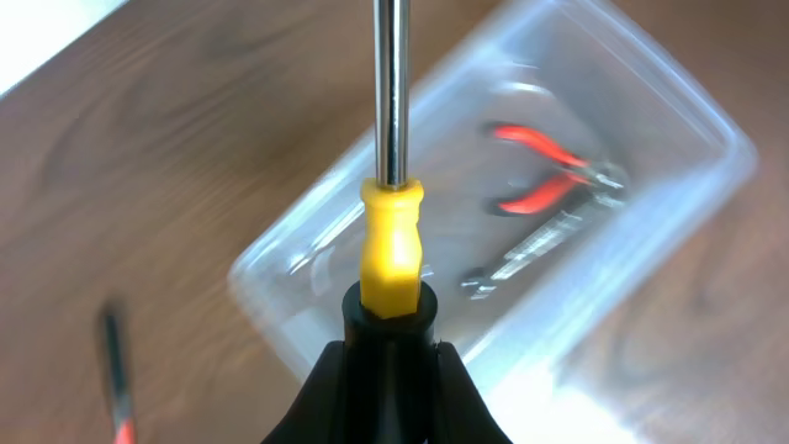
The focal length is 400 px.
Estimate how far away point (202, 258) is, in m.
0.363
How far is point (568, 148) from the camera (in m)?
0.366
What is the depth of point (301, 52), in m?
0.384
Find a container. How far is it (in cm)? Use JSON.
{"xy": [557, 69], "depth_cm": 37.6}
